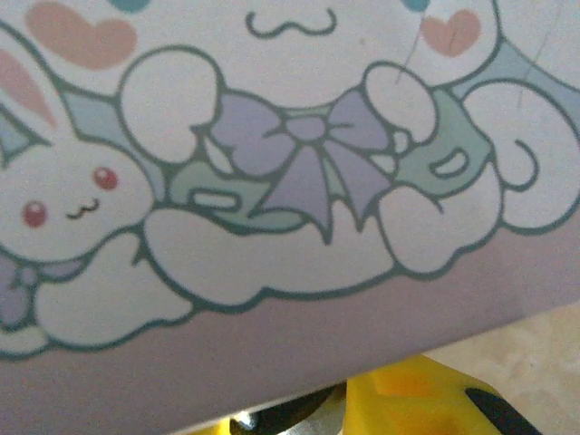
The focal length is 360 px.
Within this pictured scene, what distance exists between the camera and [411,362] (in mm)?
74

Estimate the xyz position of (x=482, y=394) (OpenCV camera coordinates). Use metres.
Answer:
(0.037, 0.033, 0.066)

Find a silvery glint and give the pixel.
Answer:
(272, 419)

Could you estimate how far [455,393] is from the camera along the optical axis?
0.217 ft

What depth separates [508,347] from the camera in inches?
5.29

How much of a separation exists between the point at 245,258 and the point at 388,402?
0.036 m

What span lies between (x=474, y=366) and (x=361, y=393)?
88mm

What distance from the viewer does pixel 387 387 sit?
71mm

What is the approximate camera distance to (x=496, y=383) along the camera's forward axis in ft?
0.431

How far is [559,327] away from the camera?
142 mm

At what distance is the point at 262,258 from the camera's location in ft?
0.198

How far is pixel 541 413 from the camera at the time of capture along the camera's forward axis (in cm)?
13.5

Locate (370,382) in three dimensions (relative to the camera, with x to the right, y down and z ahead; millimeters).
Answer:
(16, 31, 67)
